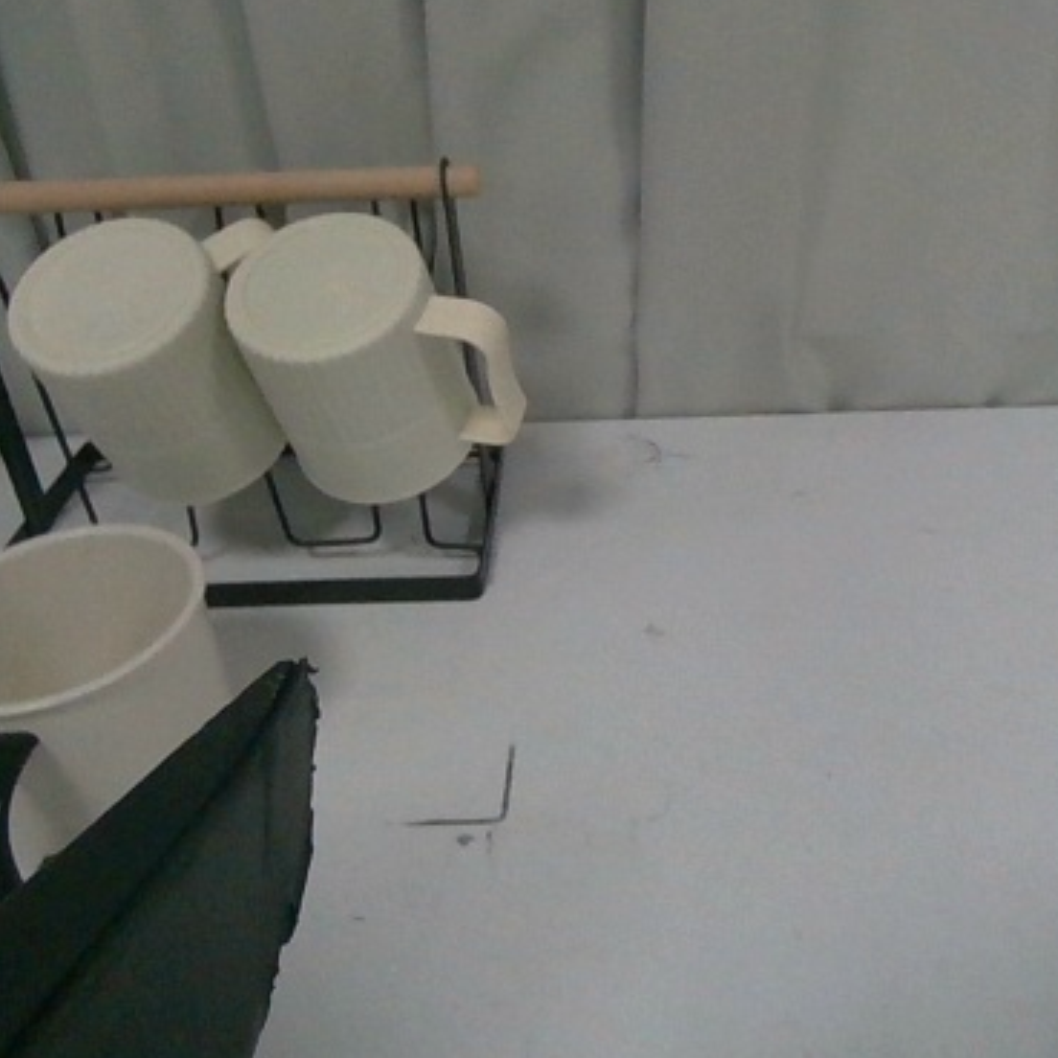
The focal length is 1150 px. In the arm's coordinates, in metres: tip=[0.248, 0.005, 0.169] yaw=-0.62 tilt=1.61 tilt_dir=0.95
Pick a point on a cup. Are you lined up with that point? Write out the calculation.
Cup: pixel (53, 656)
Where the gripper would land if lowered vertically: below the image
Offset right in the image ≈ -0.228 m
Offset up in the image ≈ 0.246 m
Image right, in the arm's axes = (cos(yaw), sin(yaw)) = (cos(-0.62), sin(-0.62)) = (0.814, -0.581)
Image up, in the arm's axes = (-sin(yaw), cos(yaw)) = (0.581, 0.814)
Move = offset right × image right + offset up × image up = -0.228 × (0.814, -0.581) + 0.246 × (0.581, 0.814) = (-0.043, 0.333) m
Goal = tip + move = (0.248, 0.005) + (-0.043, 0.333) = (0.205, 0.338) m
Distance to move = √((-0.043)² + 0.333²) = 0.336 m
Lined up (within 0.02 m)? 0.336 ≥ 0.02, so no
